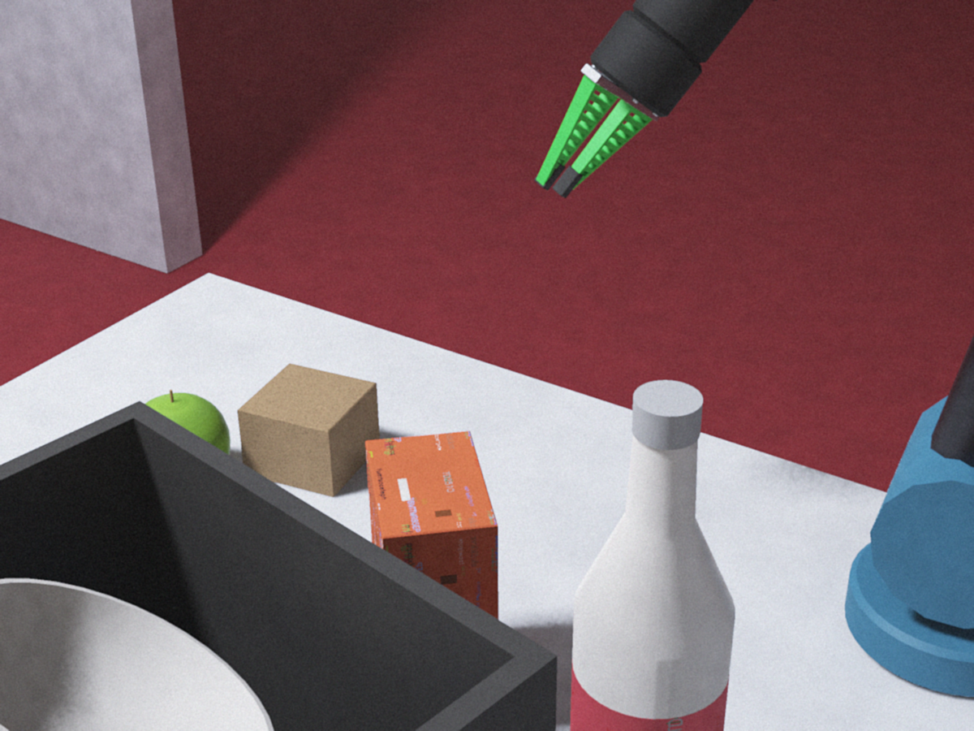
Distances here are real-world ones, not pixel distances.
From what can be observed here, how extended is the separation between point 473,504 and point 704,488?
13.07 inches

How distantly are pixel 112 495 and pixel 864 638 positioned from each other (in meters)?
0.478

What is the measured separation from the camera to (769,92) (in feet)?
12.625

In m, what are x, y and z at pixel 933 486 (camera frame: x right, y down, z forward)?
(0.261, 0.070, 0.829)

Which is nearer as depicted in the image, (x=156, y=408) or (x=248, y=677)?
(x=248, y=677)

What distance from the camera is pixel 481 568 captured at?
790 mm

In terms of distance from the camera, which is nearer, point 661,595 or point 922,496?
point 661,595

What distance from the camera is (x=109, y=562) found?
0.780m

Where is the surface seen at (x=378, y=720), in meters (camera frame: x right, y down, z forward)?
(-0.053, 0.174, 0.695)

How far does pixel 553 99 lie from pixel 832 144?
0.757 m

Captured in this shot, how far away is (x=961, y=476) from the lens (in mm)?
825

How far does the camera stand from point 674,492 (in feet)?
2.043

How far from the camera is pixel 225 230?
3107 millimetres

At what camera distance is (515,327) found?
2713 millimetres

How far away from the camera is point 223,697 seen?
2.200 ft

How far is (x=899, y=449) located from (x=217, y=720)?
1.861 m

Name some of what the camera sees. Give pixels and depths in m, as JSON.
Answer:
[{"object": "bottle", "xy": [655, 590], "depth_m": 0.637}]

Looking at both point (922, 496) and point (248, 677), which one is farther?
point (922, 496)
